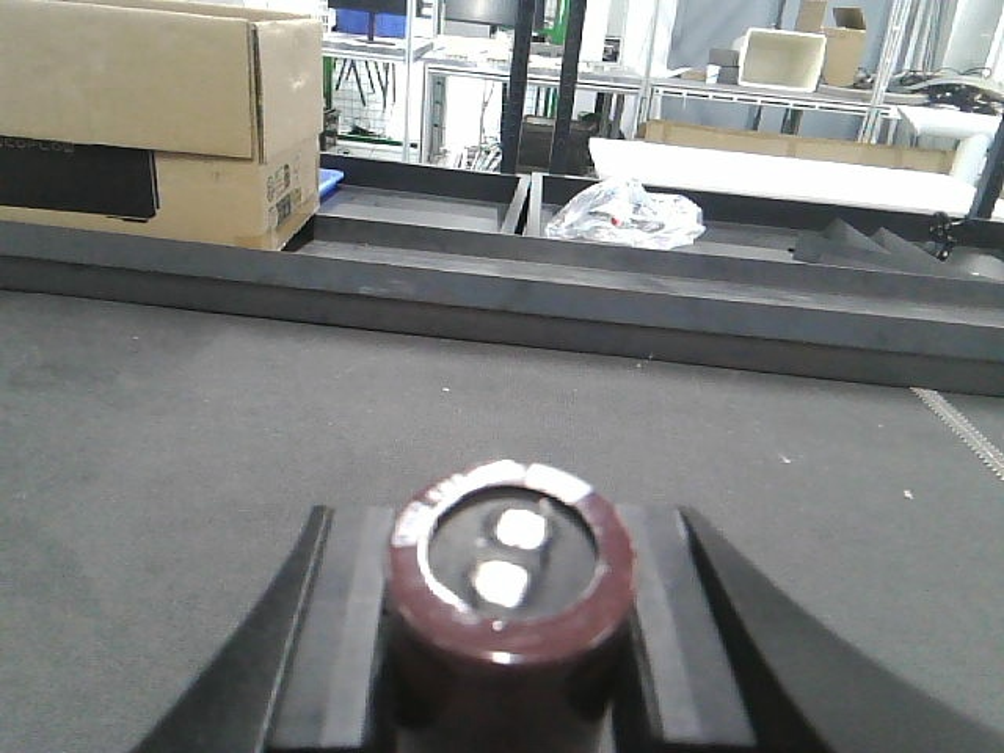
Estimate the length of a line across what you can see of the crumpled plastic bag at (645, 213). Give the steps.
Actual size: about 26.7 cm
Edge pixels: (564, 205), (701, 219)
Size in the image = sqrt((701 - 564)^2 + (219 - 205)^2) = 138 px
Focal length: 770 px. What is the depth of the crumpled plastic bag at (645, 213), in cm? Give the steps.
Depth = focal length * actual size / size in the image = 770 * 26.7 / 138 = 149.0 cm
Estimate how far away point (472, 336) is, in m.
0.812
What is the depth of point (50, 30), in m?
0.733
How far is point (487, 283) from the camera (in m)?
0.784
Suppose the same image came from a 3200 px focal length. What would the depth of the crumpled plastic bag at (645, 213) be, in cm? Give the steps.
Depth = focal length * actual size / size in the image = 3200 * 26.7 / 138 = 619.1 cm
